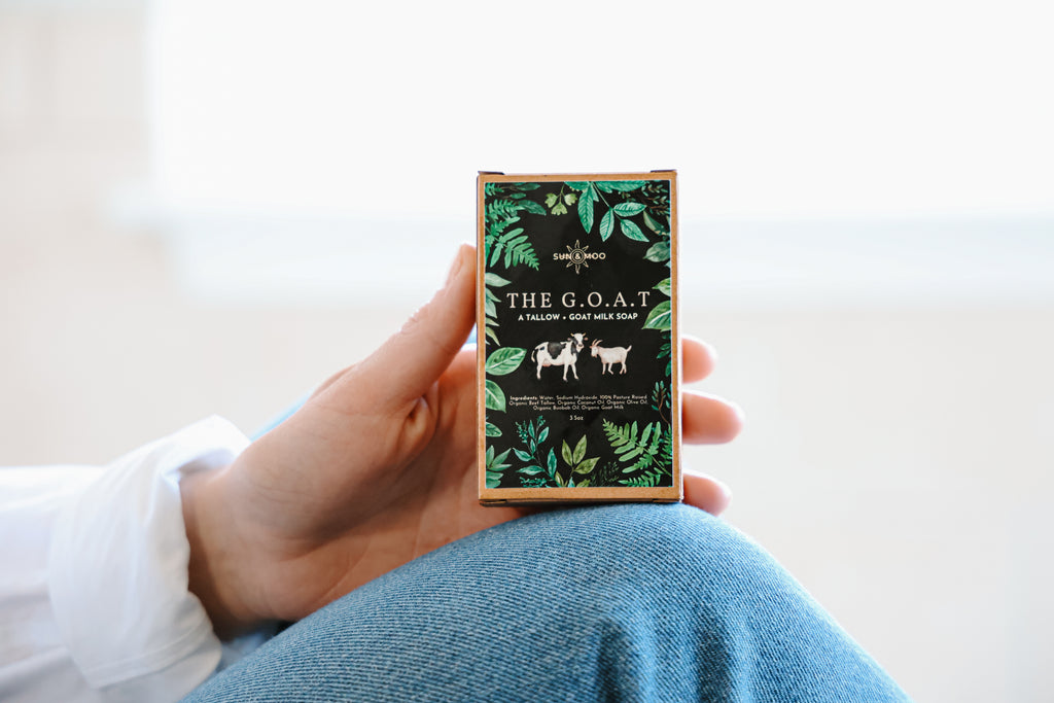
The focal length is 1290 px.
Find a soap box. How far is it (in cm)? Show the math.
Position in the image: (577, 339)
Edges: (577, 177), (577, 499)
Size in the image = 499 - 177 = 322 px
True size ≈ 9.6 cm
Distance = focal length × true size / size in the image = 1290 × 9.6 / 322 = 38.5 cm
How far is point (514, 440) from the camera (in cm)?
38.2
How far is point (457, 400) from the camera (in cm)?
44.6
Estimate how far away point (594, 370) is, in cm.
38.0
